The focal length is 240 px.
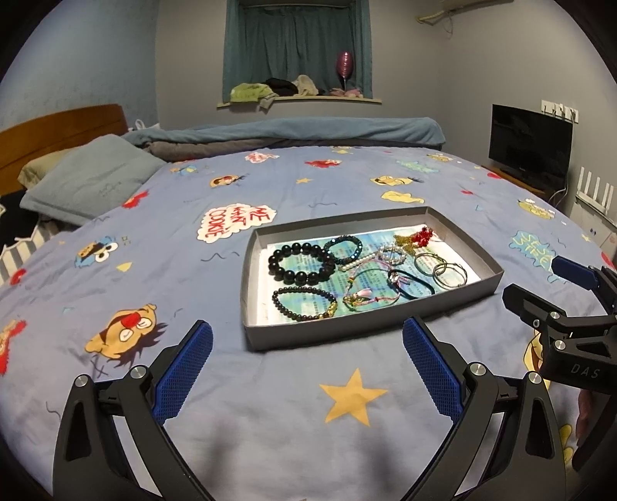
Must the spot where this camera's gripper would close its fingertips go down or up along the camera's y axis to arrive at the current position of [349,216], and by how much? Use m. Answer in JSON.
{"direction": "up", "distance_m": 0.093}

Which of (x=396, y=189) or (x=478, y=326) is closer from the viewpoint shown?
(x=478, y=326)

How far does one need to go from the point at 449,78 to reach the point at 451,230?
2.475 metres

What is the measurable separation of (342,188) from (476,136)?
72.77 inches

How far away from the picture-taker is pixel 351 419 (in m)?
0.146

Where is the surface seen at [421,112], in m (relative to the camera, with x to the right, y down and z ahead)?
(1.224, -1.547, 2.031)

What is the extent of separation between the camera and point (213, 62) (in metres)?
1.578

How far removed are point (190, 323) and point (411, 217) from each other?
0.359 m

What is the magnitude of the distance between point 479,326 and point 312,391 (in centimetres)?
17.6

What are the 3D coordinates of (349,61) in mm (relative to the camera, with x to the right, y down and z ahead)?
(468, -2209, 2021)

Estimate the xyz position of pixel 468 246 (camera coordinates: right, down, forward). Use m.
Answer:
(0.224, -0.012, 0.278)

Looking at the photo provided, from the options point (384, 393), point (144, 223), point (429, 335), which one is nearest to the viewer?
point (429, 335)

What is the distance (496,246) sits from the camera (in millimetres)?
313

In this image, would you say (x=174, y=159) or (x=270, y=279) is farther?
(x=174, y=159)

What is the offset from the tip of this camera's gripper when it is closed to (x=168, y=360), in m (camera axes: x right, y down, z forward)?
(-0.053, 0.005, -0.059)

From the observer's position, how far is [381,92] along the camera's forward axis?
75.97 inches

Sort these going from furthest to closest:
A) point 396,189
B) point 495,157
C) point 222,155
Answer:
point 495,157 → point 222,155 → point 396,189

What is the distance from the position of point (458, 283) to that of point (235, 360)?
26.8 cm

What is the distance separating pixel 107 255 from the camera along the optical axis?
0.337 m

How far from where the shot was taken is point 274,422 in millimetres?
144

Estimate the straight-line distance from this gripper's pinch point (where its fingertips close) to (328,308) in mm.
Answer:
111

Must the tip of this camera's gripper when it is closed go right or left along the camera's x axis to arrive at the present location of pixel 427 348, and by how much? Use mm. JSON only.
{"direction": "right", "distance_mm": 48}

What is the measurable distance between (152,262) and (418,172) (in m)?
0.768

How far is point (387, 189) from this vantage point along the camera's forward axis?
0.539 meters

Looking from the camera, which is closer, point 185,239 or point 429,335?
point 429,335

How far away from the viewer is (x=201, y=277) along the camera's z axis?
296mm

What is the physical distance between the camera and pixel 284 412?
15.2 centimetres
